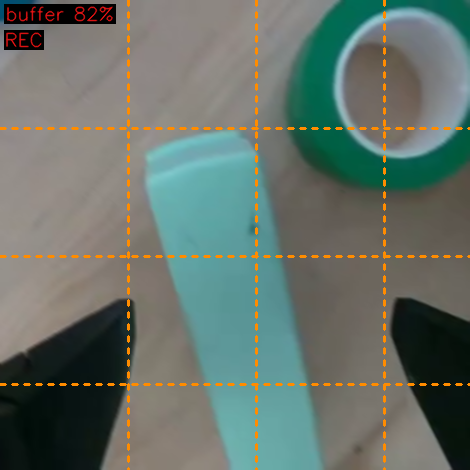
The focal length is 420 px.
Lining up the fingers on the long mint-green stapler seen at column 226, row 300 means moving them 1 centimetre to the left and 1 centimetre up.
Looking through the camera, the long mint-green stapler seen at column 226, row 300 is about 10 centimetres away.
